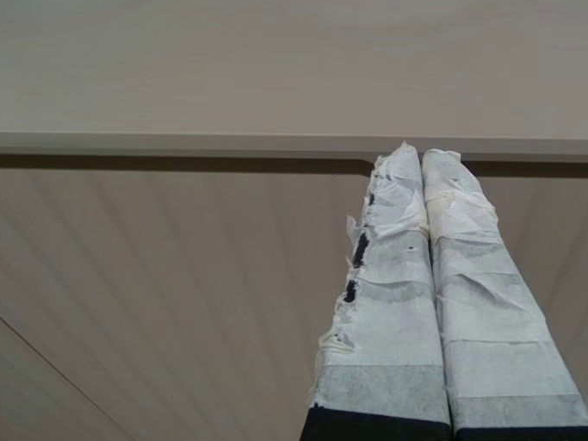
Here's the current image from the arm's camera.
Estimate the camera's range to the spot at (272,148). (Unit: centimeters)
38.0 cm
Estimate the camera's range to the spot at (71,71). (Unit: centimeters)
44.0 cm
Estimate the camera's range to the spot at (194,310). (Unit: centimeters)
57.3 cm
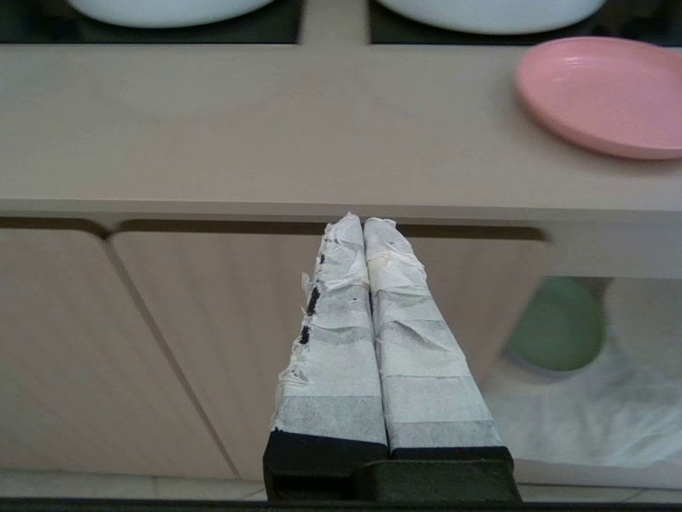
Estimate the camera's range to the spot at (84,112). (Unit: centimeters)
45.2 cm
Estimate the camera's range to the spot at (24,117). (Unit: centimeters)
44.6 cm
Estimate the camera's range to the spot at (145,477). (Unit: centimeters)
104.5 cm
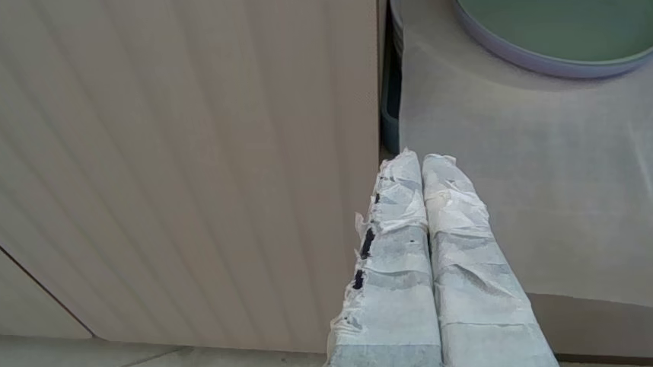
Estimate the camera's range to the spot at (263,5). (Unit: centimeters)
29.3 cm
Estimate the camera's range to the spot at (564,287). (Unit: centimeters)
46.3 cm
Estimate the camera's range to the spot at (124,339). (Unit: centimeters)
69.8 cm
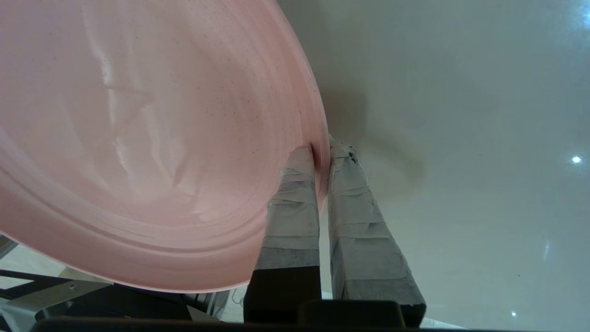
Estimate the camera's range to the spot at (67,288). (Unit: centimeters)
46.2 cm
